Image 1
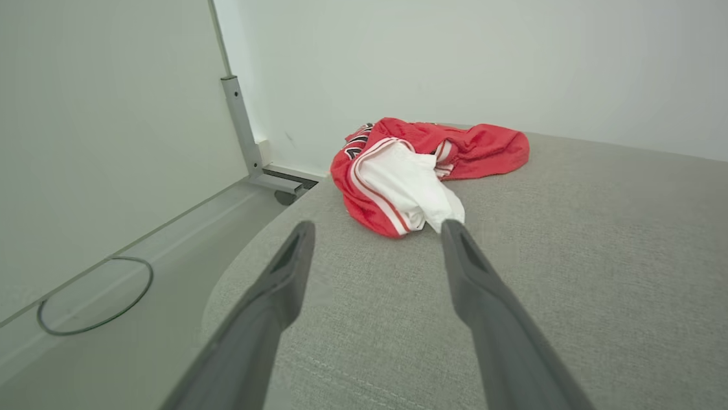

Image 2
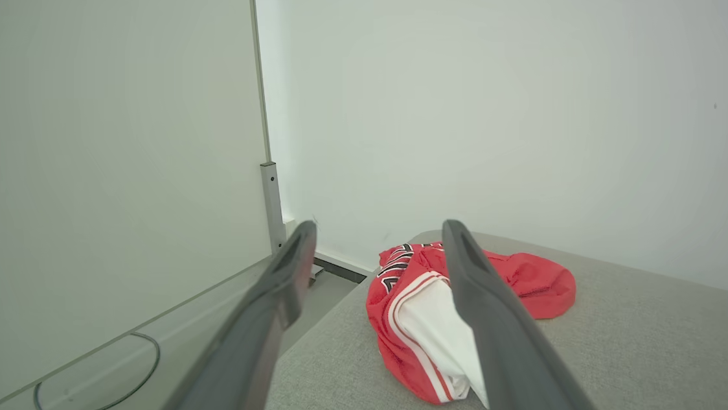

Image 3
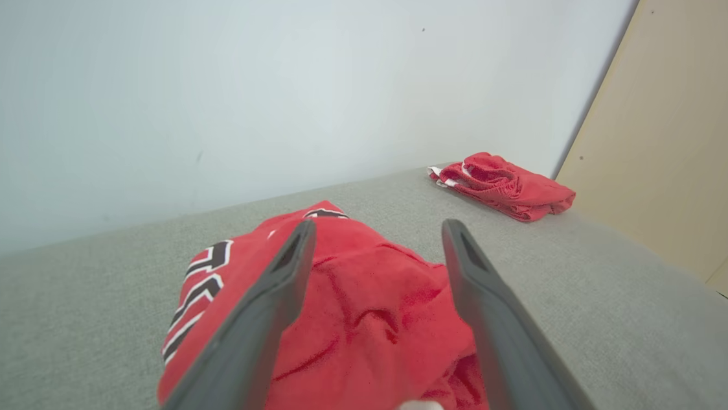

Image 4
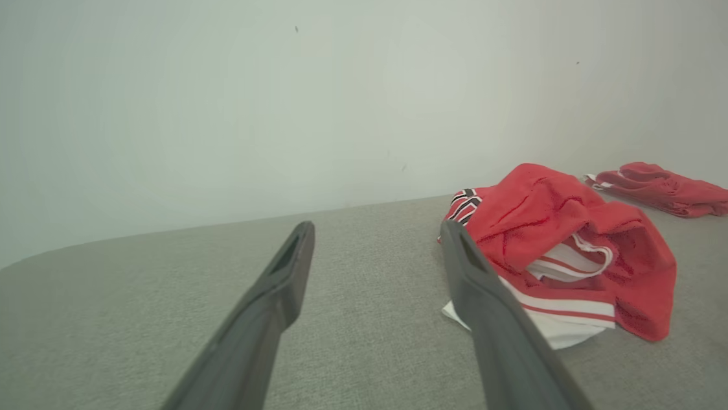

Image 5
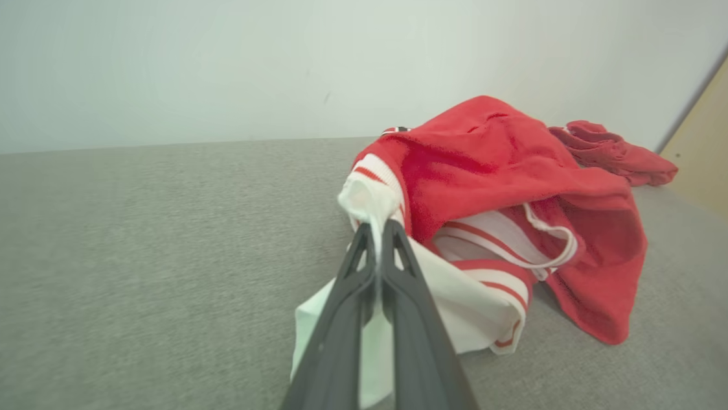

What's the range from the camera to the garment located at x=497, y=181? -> 15.5 centimetres
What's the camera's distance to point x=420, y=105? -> 60.0 centimetres
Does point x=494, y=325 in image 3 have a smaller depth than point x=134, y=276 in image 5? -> yes
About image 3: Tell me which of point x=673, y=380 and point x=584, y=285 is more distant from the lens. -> point x=584, y=285
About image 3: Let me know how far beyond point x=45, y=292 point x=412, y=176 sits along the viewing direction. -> 29.1 centimetres
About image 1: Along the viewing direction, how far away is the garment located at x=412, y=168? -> 32.7 centimetres
